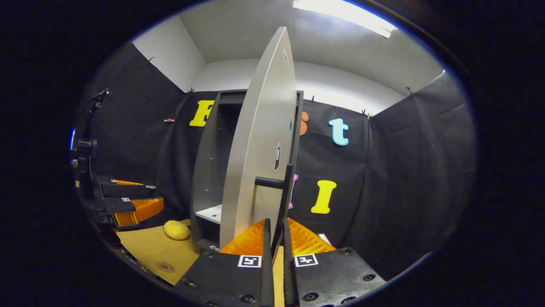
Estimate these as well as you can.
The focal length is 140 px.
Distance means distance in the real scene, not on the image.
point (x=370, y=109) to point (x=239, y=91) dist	60.6 inches
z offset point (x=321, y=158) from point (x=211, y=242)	25.1 inches
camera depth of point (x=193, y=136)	42.8 inches
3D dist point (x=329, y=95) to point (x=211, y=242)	68.8 inches
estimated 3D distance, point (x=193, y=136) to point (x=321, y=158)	45.2 inches
